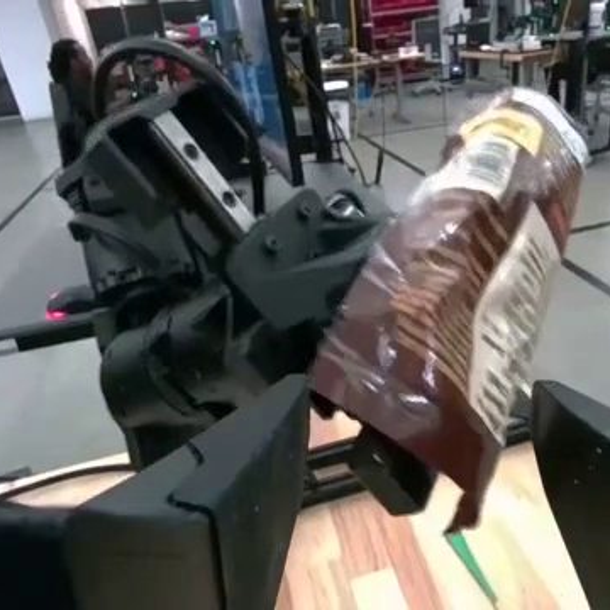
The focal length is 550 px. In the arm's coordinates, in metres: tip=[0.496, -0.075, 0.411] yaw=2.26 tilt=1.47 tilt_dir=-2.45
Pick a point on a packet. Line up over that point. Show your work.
Packet: at (473, 305)
Going straight down, the gripper lands at: (425, 417)
Gap right in the image ≈ 0.013 m
Gap up in the image ≈ 0.020 m
Image right, in the arm's axes = (cos(yaw), sin(yaw)) = (cos(2.26), sin(2.26)) = (-0.636, 0.772)
Image up, in the arm's axes = (-sin(yaw), cos(yaw)) = (-0.772, -0.636)
Move = gap right × image right + gap up × image up = 0.013 × (-0.636, 0.772) + 0.020 × (-0.772, -0.636) = (-0.024, -0.003) m
Goal = tip + move = (0.496, -0.075) + (-0.024, -0.003) = (0.472, -0.078) m
Distance to move = √((-0.024)² + (-0.003)²) = 0.024 m
Already lined up (within 0.02 m)? 0.024 ≥ 0.02, so no
